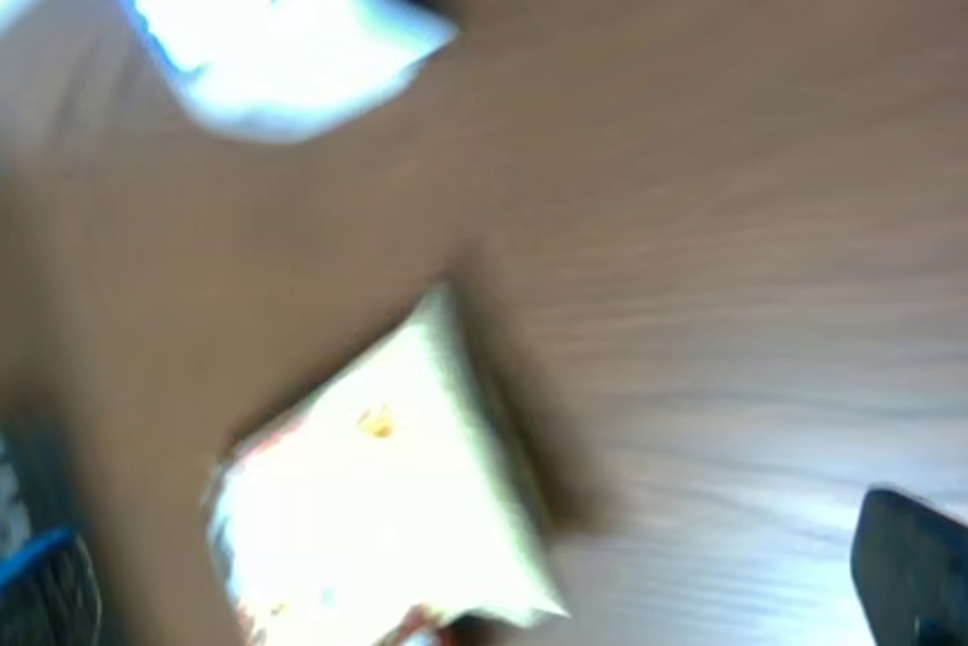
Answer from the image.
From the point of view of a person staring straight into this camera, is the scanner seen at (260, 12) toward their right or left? right
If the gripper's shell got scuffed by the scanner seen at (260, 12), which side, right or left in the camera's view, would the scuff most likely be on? left
